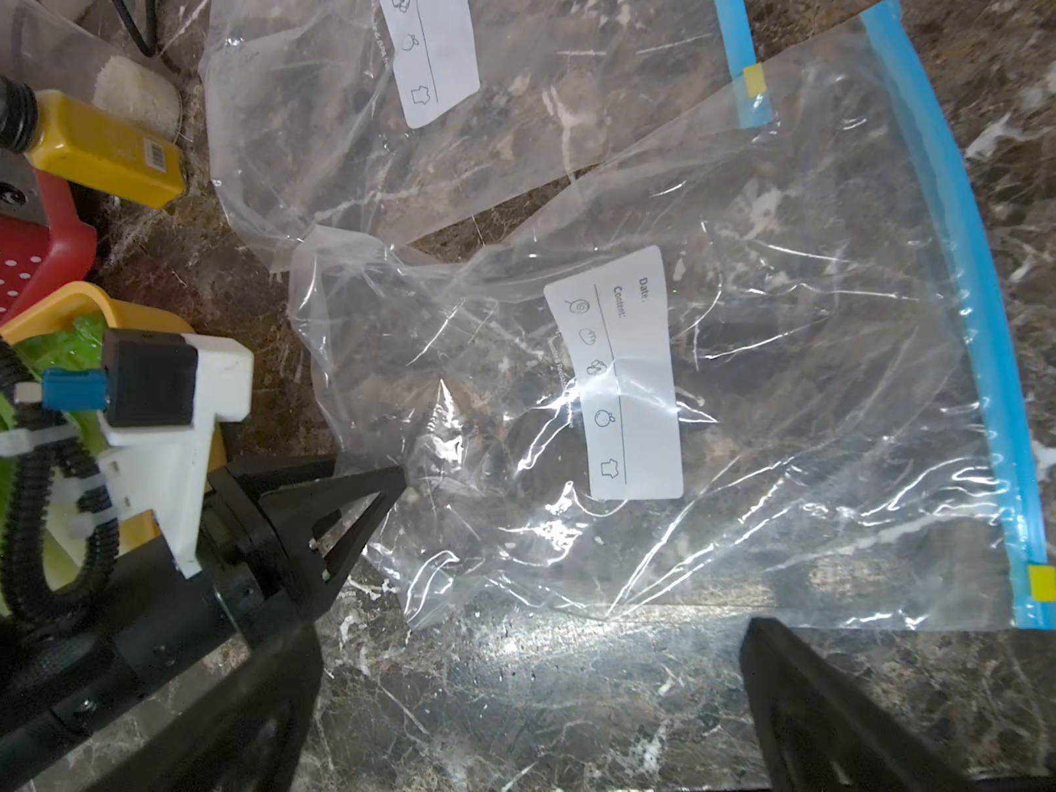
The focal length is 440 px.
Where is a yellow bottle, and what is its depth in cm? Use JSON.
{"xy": [80, 144], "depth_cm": 31.1}
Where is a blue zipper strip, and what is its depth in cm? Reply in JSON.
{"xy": [934, 150], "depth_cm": 19.8}
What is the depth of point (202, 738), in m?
0.064
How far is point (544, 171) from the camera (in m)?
0.266
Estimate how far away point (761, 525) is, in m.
0.227
